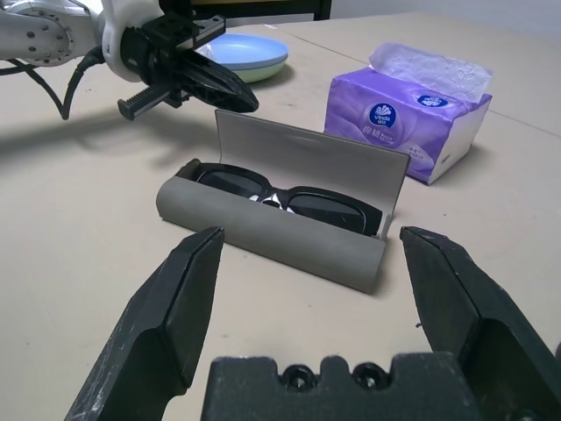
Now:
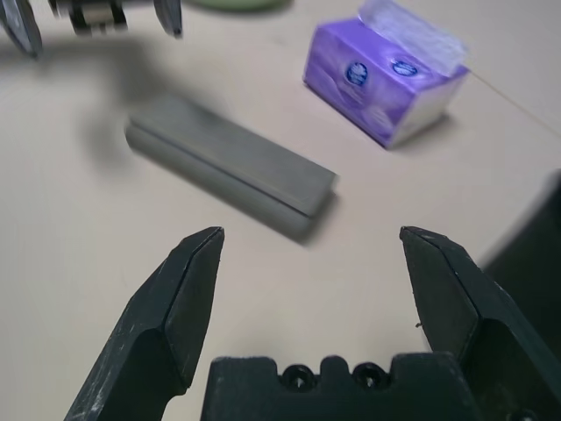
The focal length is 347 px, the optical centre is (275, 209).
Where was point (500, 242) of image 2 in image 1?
out of view
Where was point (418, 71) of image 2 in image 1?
[446, 101]
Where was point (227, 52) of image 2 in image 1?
hidden
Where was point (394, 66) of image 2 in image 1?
[420, 100]
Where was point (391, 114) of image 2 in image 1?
[427, 147]
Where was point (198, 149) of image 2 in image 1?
[236, 204]
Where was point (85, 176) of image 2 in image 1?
[116, 249]
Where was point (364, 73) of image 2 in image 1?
[389, 112]
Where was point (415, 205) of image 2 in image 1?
[479, 236]
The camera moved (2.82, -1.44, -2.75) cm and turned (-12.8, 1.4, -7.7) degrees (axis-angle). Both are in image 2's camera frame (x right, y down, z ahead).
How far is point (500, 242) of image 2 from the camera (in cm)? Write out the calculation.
Match in image 1: out of view, so can't triangulate
Depth: about 27.0 cm
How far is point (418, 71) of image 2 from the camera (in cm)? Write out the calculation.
Match in image 1: (446, 101)
Lens distortion: small
Corrected for the turn = (446, 101) rotated by (12.8, -1.4, 7.7) degrees = (470, 37)
Shift in x = 470 - 418 = 52 px
Pixels from centre = 470 - 275 = 195 px
Depth = (focal length * move right - pixels from centre * move ahead) / shift = (347 * 2.82 - 195 * (-2.75)) / 52 = (978.54 - (-536.25)) / 52 = 1514.79 / 52 = 29.1 cm
